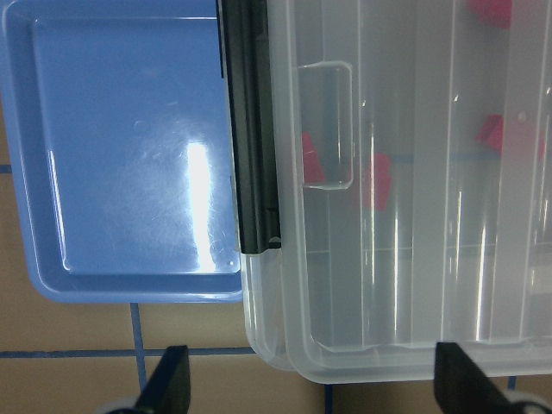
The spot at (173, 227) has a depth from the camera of 18 inches.
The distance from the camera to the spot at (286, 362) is 12 inches.
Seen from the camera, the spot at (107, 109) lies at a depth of 17 inches.
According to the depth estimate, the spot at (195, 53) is 17 inches from the camera.
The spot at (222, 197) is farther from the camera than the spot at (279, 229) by 7 inches.
